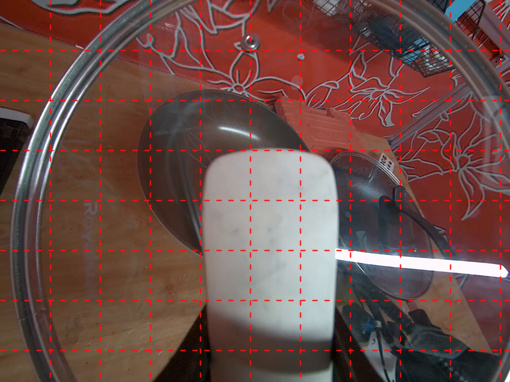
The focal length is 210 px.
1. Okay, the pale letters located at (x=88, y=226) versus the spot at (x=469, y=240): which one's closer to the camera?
That would be the pale letters located at (x=88, y=226).
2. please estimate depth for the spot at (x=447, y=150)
70.7 centimeters from the camera.
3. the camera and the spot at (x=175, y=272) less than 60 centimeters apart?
Yes
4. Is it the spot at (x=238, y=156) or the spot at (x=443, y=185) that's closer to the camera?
The spot at (x=238, y=156) is closer.
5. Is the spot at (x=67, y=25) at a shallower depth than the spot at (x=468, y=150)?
Yes
